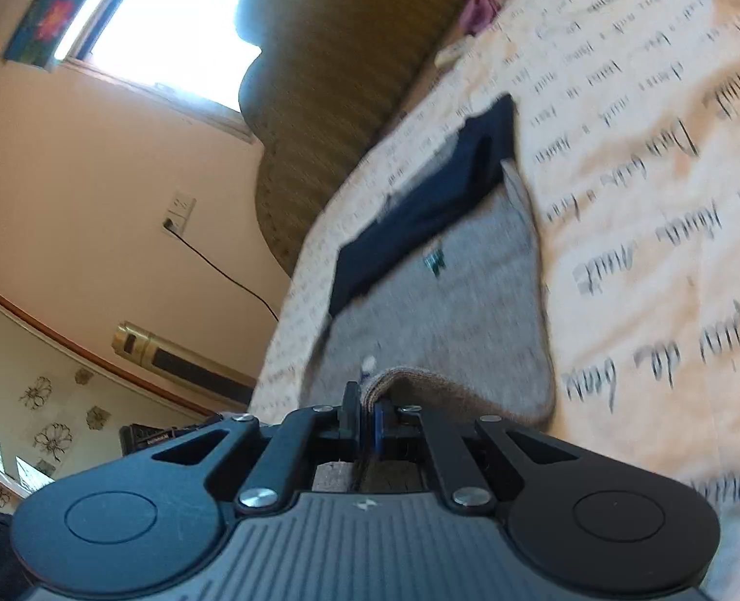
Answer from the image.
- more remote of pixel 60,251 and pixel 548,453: Pixel 60,251
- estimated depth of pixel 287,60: 1076 millimetres
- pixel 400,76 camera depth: 1178 millimetres
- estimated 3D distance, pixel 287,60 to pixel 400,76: 422 millimetres
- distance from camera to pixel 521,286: 239 millimetres
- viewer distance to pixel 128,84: 1006 millimetres
